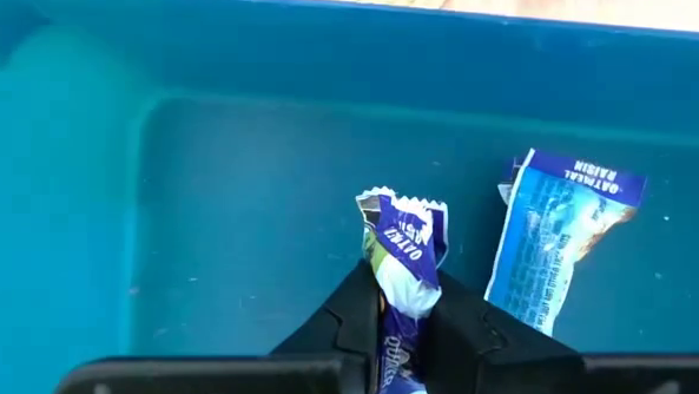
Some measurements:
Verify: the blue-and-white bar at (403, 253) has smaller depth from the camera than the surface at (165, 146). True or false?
true
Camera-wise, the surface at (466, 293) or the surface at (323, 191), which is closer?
The surface at (466, 293) is closest.
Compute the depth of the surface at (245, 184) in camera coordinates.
I'd estimate 14.7 cm.
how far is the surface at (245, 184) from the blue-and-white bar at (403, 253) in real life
Best guess: 8.2 cm.
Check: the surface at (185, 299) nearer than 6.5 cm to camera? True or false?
false
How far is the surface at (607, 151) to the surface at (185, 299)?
It comes to 17.0 cm.
